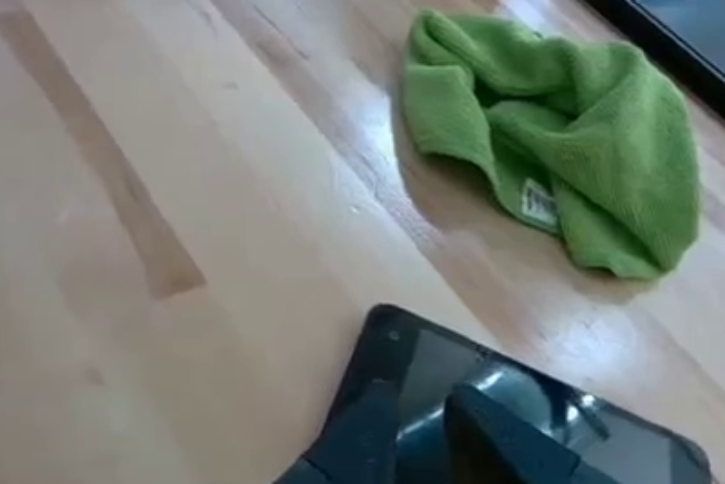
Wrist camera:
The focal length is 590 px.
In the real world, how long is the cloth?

146 mm

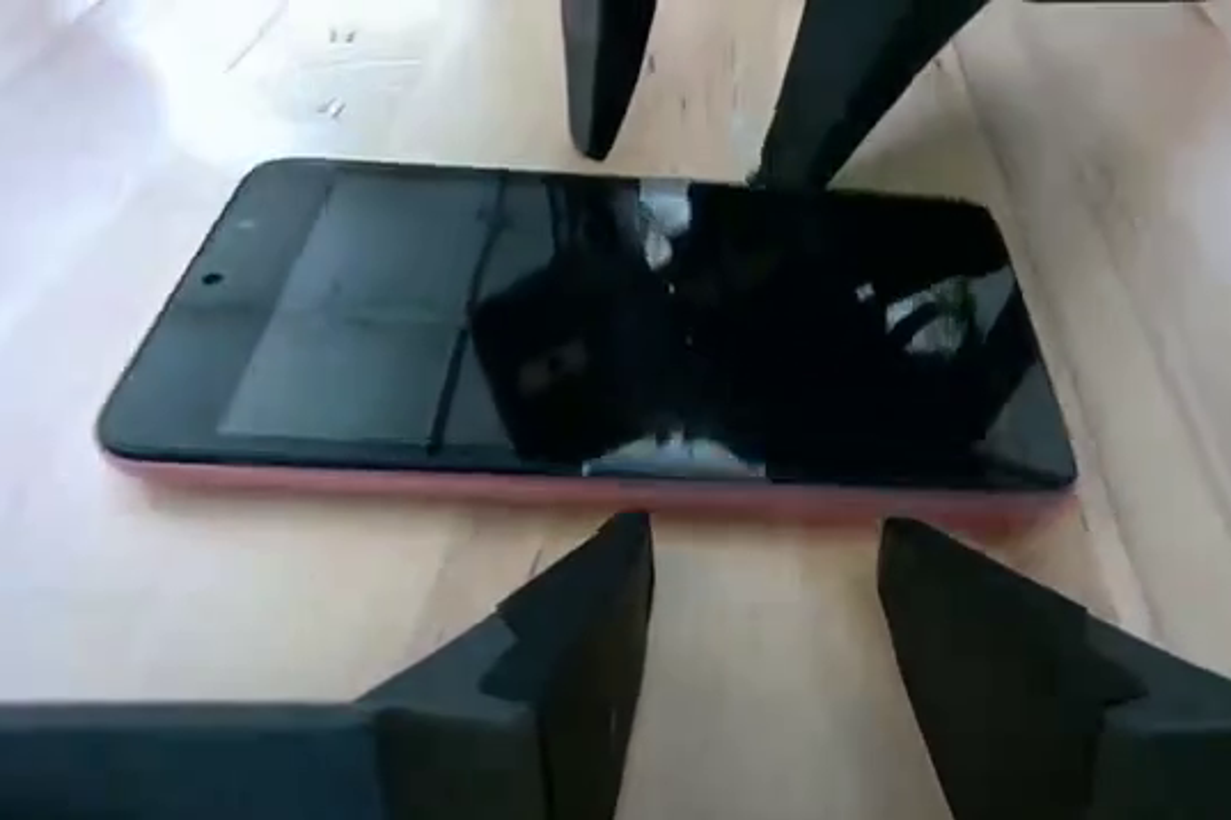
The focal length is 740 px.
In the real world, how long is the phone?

145 mm

